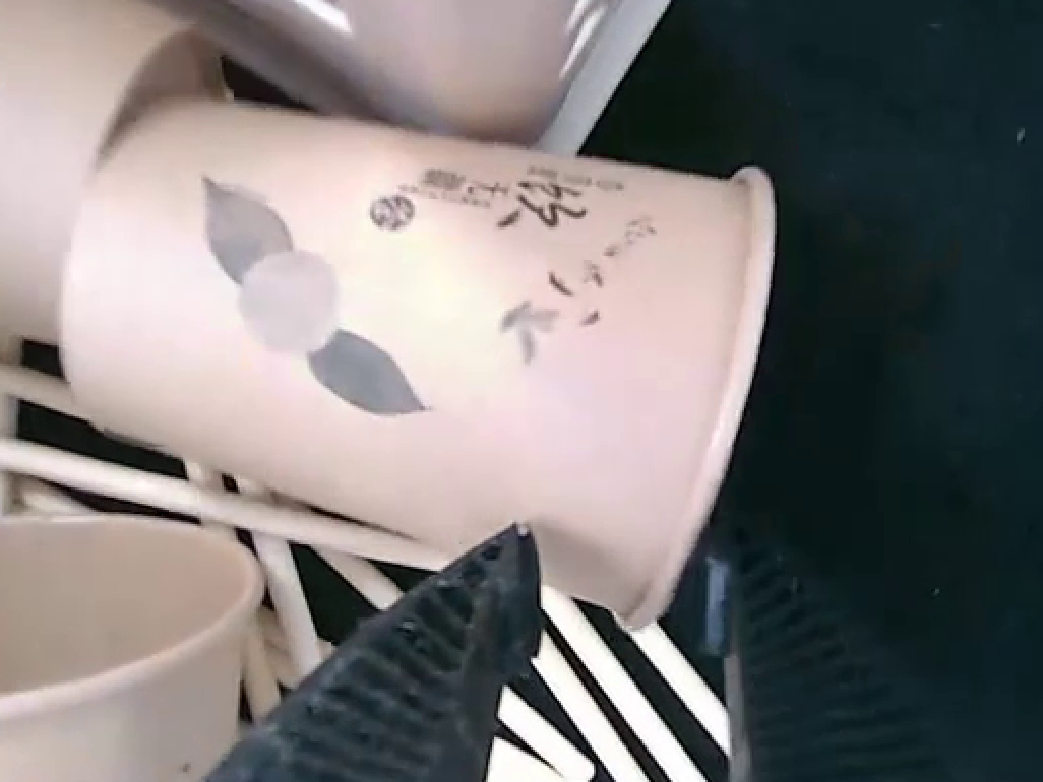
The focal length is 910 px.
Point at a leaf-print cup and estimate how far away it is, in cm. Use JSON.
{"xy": [423, 348], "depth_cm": 13.0}
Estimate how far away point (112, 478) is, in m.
0.162
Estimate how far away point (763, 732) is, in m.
0.094
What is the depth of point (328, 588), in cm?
17.9
